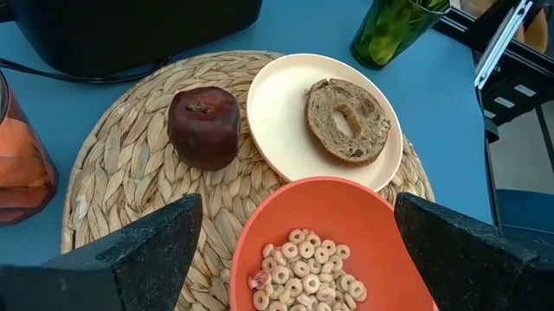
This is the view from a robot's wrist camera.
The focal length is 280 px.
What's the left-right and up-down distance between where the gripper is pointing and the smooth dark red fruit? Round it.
Left: 7cm, up: 2cm.

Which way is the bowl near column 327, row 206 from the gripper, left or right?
Right.

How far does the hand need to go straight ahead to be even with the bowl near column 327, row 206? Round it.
Roughly 11cm.

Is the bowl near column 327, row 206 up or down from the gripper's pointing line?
Down.

